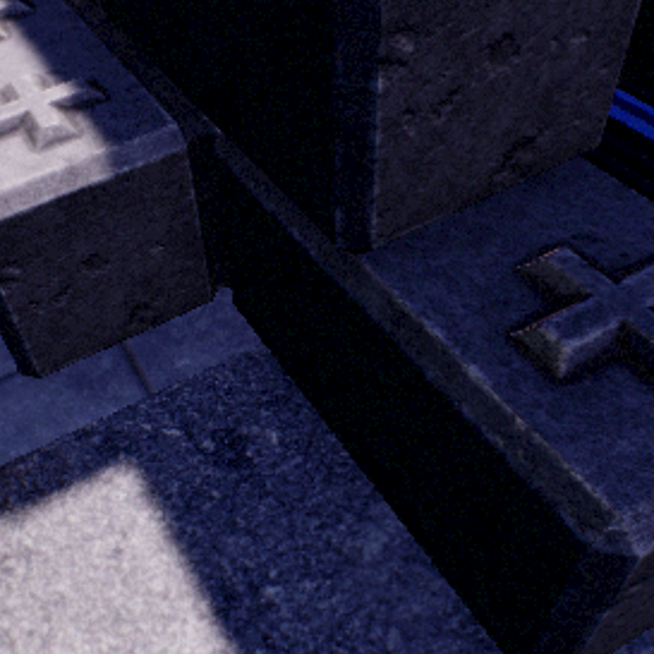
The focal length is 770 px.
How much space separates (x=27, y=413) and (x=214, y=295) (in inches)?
39.6

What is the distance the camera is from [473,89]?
2.07 metres

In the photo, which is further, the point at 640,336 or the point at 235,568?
the point at 235,568

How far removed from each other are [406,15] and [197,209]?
5.05 ft

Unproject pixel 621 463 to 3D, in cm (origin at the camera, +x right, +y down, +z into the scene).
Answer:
(65, 31, 189)

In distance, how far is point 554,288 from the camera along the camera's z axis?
2.24 m

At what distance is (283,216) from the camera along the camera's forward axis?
2.57 metres

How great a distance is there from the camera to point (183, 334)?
11.8 feet

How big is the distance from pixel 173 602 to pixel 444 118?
1911 mm

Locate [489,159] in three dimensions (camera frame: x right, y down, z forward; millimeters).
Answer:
(449, -487, 2301)

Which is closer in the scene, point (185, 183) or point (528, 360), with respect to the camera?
point (528, 360)

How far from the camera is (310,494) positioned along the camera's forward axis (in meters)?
3.08

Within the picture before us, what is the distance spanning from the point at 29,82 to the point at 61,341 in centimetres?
109

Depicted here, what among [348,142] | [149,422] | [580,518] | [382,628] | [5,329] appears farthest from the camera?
[149,422]

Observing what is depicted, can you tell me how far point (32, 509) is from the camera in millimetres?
3007

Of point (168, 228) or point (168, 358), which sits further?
point (168, 358)

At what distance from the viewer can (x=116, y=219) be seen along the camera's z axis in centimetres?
291

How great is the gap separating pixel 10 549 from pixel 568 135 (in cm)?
248

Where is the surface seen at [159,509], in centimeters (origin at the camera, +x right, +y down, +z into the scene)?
(-68, 73, 302)

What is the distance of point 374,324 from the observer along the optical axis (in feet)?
7.49

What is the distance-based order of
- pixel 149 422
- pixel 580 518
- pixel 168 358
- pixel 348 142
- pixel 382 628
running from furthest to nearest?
pixel 168 358 → pixel 149 422 → pixel 382 628 → pixel 348 142 → pixel 580 518

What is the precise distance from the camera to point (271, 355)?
355 cm

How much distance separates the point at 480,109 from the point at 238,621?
188 centimetres
